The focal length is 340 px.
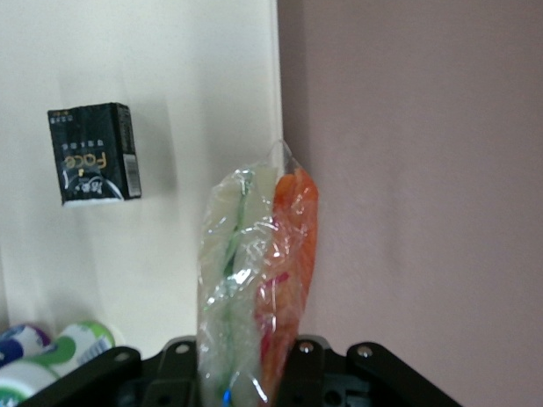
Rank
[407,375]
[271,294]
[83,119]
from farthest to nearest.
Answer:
[83,119] > [271,294] > [407,375]

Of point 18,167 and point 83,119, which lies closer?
point 83,119

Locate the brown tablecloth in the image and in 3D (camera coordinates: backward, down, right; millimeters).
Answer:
(420, 166), at (-260, -29, 115)

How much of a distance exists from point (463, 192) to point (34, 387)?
325 millimetres

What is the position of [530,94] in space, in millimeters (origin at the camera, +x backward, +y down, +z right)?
(-248, -81, 193)

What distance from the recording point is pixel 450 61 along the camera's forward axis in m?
0.250

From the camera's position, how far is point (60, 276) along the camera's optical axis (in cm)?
28.9

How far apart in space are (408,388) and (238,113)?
220 millimetres

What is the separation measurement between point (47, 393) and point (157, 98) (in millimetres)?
224

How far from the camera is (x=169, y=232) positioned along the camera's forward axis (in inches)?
10.93

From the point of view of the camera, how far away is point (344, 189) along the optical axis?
0.266m

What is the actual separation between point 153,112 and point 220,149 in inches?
2.42

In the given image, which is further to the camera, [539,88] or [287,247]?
[539,88]

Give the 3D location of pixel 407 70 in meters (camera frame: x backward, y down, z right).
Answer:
(-0.253, -0.100, 0.103)

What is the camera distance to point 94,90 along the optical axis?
27.1cm

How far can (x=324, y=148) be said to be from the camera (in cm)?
26.4

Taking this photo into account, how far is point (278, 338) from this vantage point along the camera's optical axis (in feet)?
0.363

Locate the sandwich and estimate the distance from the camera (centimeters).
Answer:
(253, 280), 11.7 centimeters

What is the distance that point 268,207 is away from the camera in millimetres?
131
